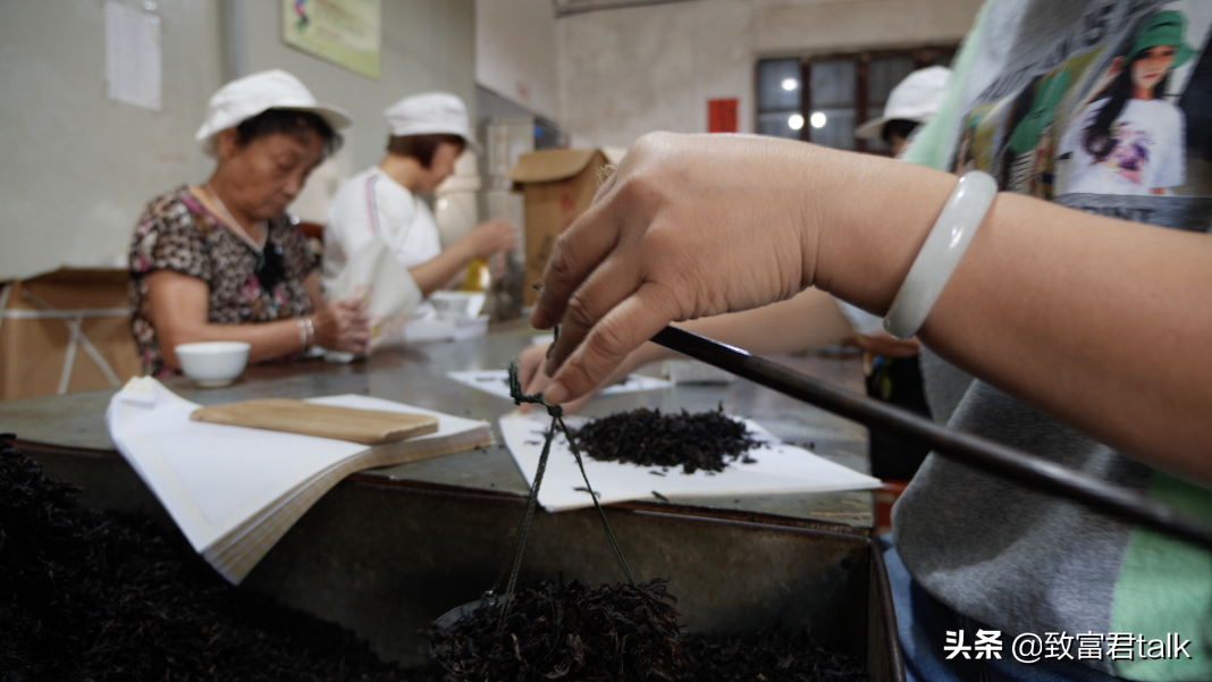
Checking the brown cardboard box located at (x=553, y=200) against the white bucket hat located at (x=260, y=102), the one with less depth is the white bucket hat.
